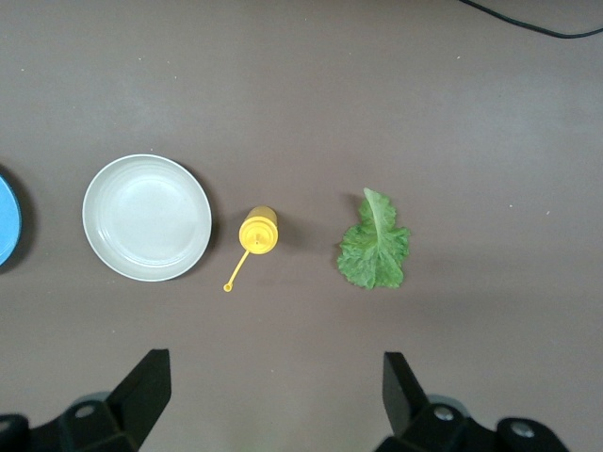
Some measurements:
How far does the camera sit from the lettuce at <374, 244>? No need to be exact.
~58 cm

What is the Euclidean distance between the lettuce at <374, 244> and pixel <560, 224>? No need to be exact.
~32 cm

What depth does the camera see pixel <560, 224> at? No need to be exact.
~60 cm

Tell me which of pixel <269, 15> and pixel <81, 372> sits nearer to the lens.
Pixel <269, 15>

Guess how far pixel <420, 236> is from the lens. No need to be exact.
~60 cm

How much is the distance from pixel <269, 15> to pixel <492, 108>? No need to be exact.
~37 cm

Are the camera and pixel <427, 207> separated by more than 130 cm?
Nope

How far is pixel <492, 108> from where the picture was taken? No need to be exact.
~57 cm

